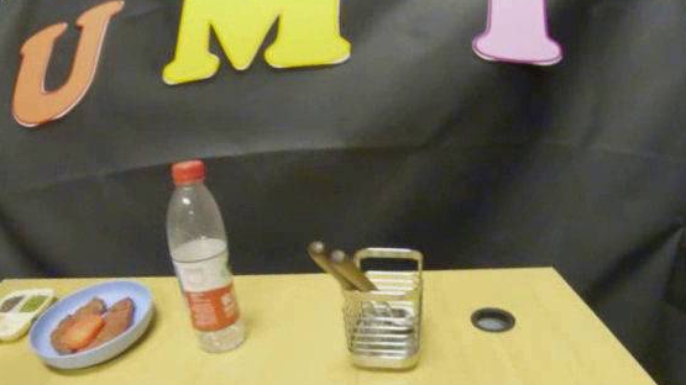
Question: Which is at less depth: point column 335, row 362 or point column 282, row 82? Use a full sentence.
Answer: Between point column 335, row 362 and point column 282, row 82, the one closer to the camera is point column 335, row 362.

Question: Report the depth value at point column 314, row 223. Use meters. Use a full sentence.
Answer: The estimated depth of point column 314, row 223 from the camera is 0.746 m.

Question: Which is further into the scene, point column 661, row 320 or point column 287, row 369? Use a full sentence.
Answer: Ranking point column 661, row 320 and point column 287, row 369 by depth, the farther comes out as point column 661, row 320.

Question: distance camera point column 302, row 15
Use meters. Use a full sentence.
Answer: The z-distance from the camera to point column 302, row 15 is 0.682 m.

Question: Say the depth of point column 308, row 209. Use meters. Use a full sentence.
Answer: From the look of it, point column 308, row 209 is 0.741 m from the camera.

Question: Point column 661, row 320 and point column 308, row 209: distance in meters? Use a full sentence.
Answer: A string stretched from point column 661, row 320 to point column 308, row 209 would measure 0.819 m.

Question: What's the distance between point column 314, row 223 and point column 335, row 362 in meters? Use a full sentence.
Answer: Point column 314, row 223 and point column 335, row 362 sit about 0.380 m from each other.

